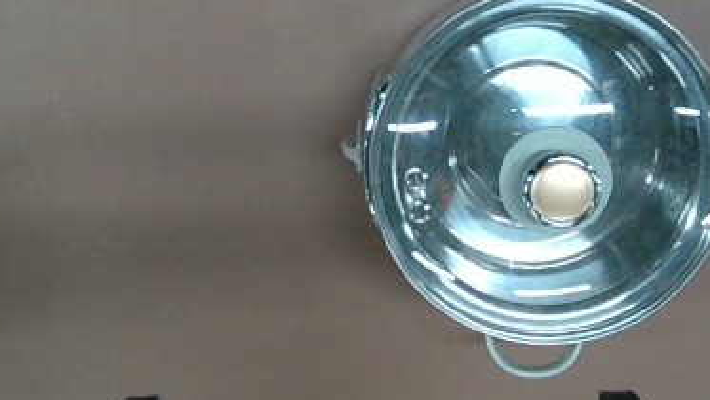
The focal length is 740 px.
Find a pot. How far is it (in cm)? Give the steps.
Position in the image: (543, 153)
Edge pixels: (410, 281), (687, 43)
Size in the image = √((687 - 410)² + (281 - 43)²) = 365 px
Physical size ≈ 23.9 cm
Depth = focal length × physical size / size in the image = 740 × 23.9 / 365 = 48.5 cm
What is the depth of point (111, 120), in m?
0.61
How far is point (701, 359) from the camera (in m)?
0.64
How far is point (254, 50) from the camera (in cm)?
60.2
